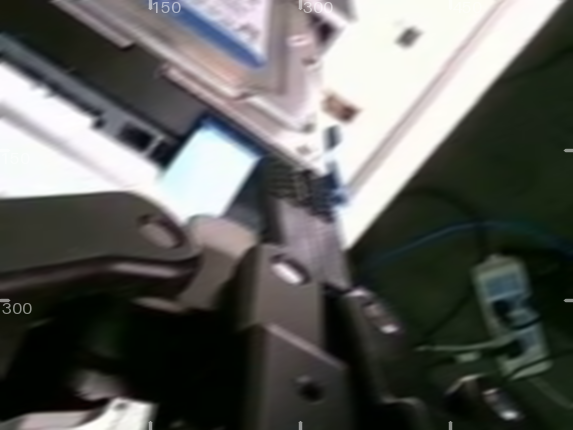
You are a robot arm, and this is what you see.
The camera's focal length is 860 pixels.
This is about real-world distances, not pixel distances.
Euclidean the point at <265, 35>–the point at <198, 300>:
0.15 m
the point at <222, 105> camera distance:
0.20 m
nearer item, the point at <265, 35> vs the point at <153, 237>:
The point at <153, 237>
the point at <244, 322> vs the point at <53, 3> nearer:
The point at <244, 322>
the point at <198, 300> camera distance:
0.12 m
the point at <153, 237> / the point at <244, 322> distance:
0.02 m
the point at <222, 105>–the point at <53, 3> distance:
0.04 m
